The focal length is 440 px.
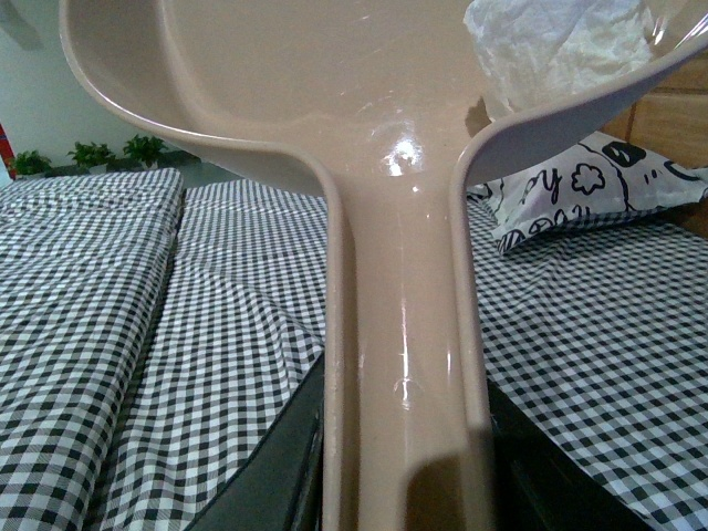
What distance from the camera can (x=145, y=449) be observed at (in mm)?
467

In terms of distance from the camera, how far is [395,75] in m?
0.170

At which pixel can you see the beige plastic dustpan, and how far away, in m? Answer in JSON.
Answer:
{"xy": [333, 90], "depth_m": 0.174}

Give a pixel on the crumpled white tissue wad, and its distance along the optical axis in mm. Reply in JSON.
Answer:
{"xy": [553, 50], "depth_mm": 135}

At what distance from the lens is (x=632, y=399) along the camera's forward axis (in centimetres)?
49.8

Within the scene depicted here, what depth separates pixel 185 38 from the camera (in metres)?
0.190

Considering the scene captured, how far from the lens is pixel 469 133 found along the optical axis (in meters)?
0.150

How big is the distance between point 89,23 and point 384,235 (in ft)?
0.482

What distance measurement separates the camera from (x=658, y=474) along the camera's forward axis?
0.418 meters

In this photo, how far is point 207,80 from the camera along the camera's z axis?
18.7 cm

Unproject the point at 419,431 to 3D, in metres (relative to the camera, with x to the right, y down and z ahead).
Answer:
(0.011, 0.028, 0.076)

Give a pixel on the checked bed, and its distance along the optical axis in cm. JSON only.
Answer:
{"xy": [167, 333], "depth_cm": 69.2}

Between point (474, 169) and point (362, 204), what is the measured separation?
0.086ft

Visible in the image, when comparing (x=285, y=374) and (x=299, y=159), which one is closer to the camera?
(x=299, y=159)

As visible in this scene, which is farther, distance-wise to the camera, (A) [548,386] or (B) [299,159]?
(A) [548,386]

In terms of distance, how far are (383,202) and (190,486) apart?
1.439 feet

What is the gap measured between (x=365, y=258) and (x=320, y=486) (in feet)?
0.152

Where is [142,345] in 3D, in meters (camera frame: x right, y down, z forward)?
(-0.305, 0.107, 0.633)

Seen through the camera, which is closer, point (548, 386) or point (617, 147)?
point (548, 386)

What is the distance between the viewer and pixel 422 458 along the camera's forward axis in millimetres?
74
